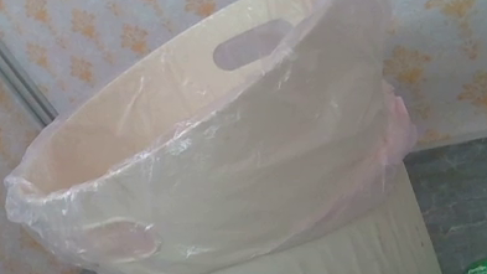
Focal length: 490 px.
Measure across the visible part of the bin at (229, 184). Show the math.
Actual size ≈ 22.5 cm
Edge pixels: (60, 255), (407, 178)
Size in pixels = √((407 − 60)² + (255 − 178)²) = 355 px
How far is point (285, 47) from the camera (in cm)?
23.3
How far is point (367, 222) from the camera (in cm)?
28.7
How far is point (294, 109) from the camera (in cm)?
23.4
